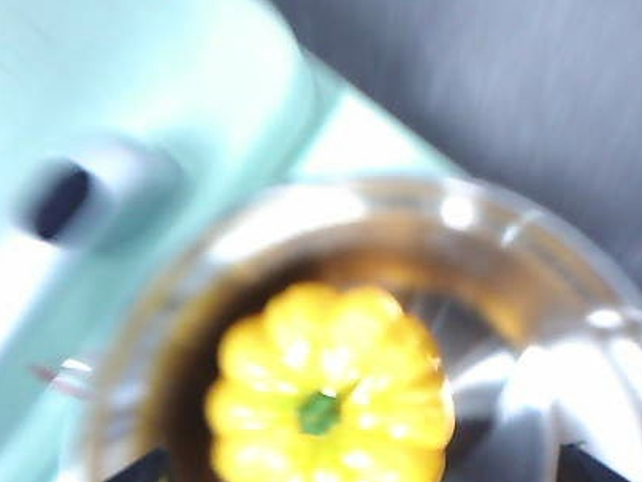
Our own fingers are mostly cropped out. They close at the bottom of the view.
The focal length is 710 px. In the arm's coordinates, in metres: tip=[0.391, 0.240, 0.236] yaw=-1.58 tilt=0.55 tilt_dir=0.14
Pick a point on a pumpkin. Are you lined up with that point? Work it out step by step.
Pumpkin: at (328, 427)
Where the gripper would land: (389, 451)
Offset right in the picture ~ -0.017 m
Offset up in the picture ~ 0.007 m
Picture right, in the arm's axes = (cos(yaw), sin(yaw)) = (cos(-1.58), sin(-1.58)) = (-0.009, -1.000)
Picture up, in the arm's axes = (-sin(yaw), cos(yaw)) = (1.000, -0.009)
Move = offset right * picture right + offset up * picture up = -0.017 * (-0.009, -1.000) + 0.007 * (1.000, -0.009) = (0.007, 0.017) m
Goal = tip + move = (0.391, 0.240) + (0.007, 0.017) = (0.398, 0.257) m
Length of the move = sqrt(0.007**2 + 0.017**2) = 0.018 m
Lined up (within 0.02 m)? 0.018 < 0.02, so yes
